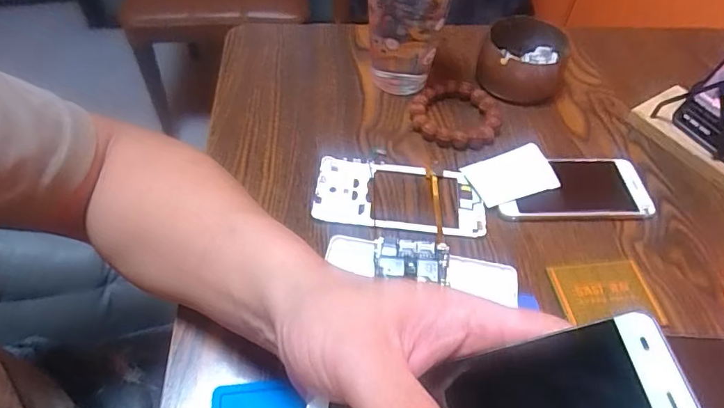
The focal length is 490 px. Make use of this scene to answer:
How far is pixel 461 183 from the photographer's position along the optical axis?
1.431 feet

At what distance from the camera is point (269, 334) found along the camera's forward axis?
0.246 m

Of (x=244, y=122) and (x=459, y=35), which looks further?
(x=459, y=35)

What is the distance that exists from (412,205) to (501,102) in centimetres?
17.5

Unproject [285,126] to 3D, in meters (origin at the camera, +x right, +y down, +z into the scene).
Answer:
(-0.074, -0.074, 0.471)

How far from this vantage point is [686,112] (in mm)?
466

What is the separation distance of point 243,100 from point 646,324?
16.22 inches

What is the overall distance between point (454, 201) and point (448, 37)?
0.775 ft

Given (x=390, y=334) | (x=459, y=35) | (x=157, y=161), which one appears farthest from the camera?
(x=459, y=35)

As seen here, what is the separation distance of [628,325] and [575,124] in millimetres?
361

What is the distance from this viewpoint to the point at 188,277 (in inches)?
11.51

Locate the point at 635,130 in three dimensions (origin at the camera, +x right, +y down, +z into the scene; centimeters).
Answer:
(27.4, -7.3, 49.2)

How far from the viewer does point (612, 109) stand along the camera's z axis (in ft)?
1.670

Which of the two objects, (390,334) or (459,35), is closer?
(390,334)

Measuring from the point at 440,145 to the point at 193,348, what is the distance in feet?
0.904

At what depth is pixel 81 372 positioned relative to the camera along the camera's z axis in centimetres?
49.6

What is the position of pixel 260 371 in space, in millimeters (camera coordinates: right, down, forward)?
(-66, 109, 319)

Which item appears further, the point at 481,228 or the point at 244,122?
the point at 244,122

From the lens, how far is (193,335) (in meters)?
0.334

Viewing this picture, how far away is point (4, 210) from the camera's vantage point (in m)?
0.312

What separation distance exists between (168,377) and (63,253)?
34.9 centimetres

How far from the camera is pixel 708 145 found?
1.494 feet

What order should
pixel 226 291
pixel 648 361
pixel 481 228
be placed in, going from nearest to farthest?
pixel 648 361 → pixel 226 291 → pixel 481 228
